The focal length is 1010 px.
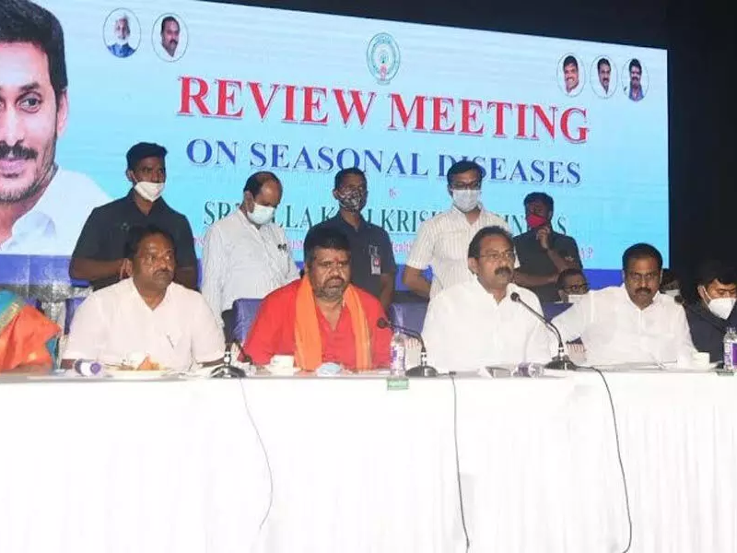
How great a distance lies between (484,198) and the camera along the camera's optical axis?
6200 mm

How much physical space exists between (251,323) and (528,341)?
1052mm

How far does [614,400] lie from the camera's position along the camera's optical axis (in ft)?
9.56

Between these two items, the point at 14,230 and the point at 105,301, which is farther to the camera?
the point at 14,230

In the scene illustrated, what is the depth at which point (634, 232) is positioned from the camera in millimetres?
6593

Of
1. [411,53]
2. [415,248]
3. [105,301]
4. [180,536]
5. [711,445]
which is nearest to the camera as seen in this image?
[180,536]

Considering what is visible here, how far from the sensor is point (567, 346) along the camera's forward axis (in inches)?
157

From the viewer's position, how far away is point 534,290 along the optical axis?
5737 mm

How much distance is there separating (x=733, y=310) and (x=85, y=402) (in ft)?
9.09

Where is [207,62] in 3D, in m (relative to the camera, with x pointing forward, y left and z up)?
(5.78, 0.92, 1.22)

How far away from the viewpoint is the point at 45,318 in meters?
3.43

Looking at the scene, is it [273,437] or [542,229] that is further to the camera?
[542,229]

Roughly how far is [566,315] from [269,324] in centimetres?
131

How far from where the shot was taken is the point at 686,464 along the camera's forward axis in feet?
9.71

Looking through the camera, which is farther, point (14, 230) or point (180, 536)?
point (14, 230)

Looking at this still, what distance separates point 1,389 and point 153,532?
507 millimetres

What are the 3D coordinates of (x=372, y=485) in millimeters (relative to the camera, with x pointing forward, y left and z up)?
(2678, -11, -551)

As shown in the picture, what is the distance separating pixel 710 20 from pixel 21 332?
5.48 metres

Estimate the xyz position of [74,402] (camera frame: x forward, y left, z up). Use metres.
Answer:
(2.47, 0.72, -0.31)

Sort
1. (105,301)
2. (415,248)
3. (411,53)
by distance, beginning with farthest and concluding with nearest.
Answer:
1. (411,53)
2. (415,248)
3. (105,301)

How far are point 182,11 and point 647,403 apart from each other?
3.85 m

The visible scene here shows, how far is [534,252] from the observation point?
5858mm

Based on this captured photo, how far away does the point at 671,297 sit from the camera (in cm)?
427
